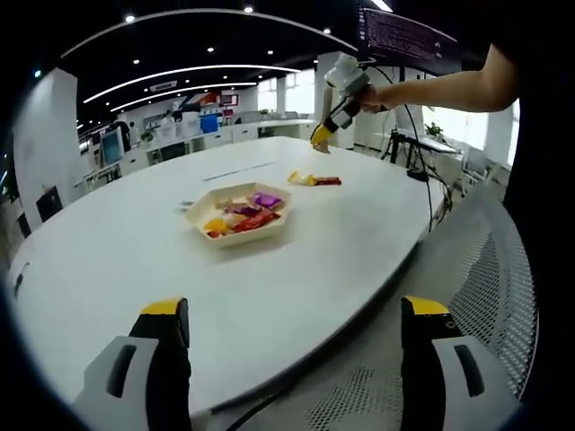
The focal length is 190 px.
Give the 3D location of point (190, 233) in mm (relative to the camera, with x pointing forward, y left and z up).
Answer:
(324, 198, -27)

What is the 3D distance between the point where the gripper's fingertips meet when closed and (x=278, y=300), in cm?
10.2

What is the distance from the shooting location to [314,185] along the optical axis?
0.511 meters

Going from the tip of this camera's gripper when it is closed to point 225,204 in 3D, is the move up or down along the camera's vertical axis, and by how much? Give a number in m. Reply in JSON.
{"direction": "up", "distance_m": 0.083}

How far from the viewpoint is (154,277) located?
0.728 ft

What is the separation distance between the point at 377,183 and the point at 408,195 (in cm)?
10.5

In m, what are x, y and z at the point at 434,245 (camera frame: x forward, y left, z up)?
(0.268, -0.247, -0.047)

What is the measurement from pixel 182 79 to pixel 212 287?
6.916 m

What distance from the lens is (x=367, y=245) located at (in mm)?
299

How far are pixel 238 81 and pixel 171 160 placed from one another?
246.58 inches

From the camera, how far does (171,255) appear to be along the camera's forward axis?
26.9 centimetres

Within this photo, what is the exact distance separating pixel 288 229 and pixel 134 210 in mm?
460

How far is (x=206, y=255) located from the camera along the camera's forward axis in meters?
0.275

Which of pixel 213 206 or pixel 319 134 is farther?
pixel 213 206

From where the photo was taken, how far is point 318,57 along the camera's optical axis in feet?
10.735

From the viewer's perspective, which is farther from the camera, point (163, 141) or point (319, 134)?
point (163, 141)

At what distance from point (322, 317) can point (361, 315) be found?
0.060 meters

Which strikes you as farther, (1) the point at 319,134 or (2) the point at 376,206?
(2) the point at 376,206

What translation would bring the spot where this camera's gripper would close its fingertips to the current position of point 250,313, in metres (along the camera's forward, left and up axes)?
(0.070, 0.048, -0.058)

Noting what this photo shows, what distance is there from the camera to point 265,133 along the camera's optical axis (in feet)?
11.240

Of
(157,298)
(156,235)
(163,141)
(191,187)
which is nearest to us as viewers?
(157,298)

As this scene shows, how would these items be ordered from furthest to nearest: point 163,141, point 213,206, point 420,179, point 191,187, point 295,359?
point 163,141, point 420,179, point 191,187, point 213,206, point 295,359

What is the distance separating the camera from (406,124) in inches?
30.94

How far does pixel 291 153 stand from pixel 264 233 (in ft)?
2.037

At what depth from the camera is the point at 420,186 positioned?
0.545 meters

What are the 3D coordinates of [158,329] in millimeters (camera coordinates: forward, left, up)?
(61, 64, -52)

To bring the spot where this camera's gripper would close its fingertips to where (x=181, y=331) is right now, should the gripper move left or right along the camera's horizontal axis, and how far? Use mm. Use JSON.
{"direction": "left", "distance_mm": 53}
